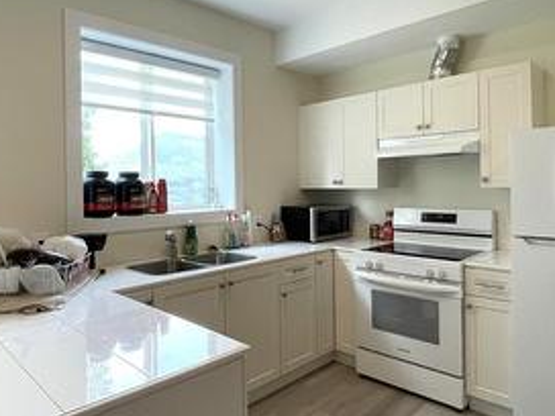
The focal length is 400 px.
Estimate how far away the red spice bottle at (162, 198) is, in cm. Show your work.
Endpoints: (162, 178), (162, 214)
True size ≈ 24.4 cm
Size in pixels = 214 - 178 = 36 px
Depth = focal length · true size / size in pixels = 400 · 24.4 / 36 = 271.1 cm
